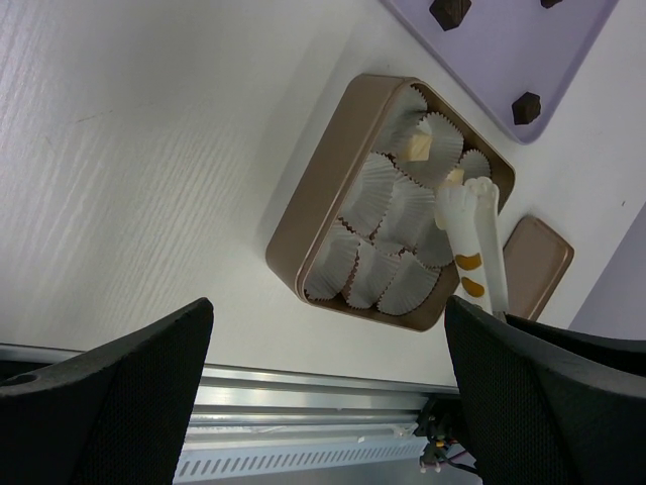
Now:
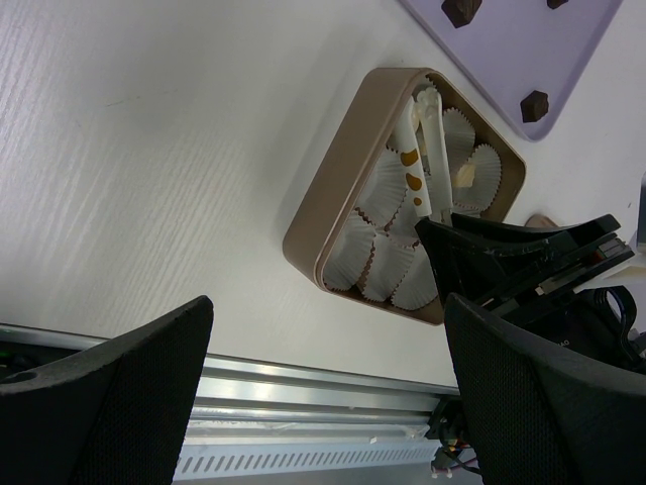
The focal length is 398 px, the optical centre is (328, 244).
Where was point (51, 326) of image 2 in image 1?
[29, 342]
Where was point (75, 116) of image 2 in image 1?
[44, 132]
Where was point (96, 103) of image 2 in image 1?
[66, 118]
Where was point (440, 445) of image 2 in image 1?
[428, 441]
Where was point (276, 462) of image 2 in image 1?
[263, 463]
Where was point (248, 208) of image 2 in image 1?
[229, 219]
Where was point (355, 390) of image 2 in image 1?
[343, 392]
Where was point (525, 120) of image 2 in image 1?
[516, 122]
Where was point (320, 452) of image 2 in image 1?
[308, 452]
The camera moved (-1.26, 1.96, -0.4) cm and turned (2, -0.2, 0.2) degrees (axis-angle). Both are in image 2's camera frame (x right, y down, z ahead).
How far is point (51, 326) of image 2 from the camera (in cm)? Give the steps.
In image 1: (29, 342)
Lens distortion: small
With the camera's turn undone = (29, 342) rotated by (-2, 0.2, -0.2) degrees = (29, 358)
Shift in y = 358 - 326 = 32 px
Pixels from centre = 358 - 244 = 114 px
Depth = (focal length × move down - pixels from centre × move ahead) / shift = (398 × 1.96 - 114 × (-0.4)) / 32 = (780.08 - (-45.6)) / 32 = 825.68 / 32 = 25.8 cm
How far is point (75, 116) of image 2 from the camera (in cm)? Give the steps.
In image 1: (44, 132)
Lens distortion: small
With the camera's turn undone = (44, 132) rotated by (-2, 0.2, -0.2) degrees = (48, 148)
Shift in y = 148 - 116 = 32 px
Pixels from centre = 148 - 244 = -96 px
Depth = (focal length × move down - pixels from centre × move ahead) / shift = (398 × 1.96 - (-96) × (-0.4)) / 32 = (780.08 - 38.4) / 32 = 741.68 / 32 = 23.2 cm
